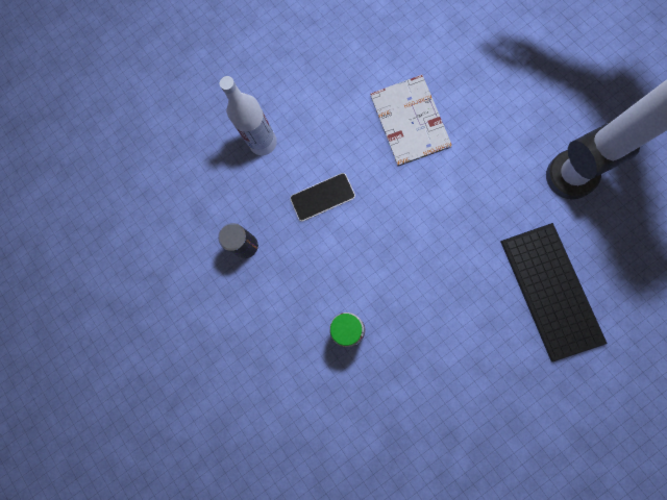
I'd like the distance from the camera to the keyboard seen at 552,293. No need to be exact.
1.10 m

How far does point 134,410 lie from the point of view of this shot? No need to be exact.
1.16 m

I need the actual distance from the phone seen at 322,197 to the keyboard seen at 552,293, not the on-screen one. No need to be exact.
0.60 m

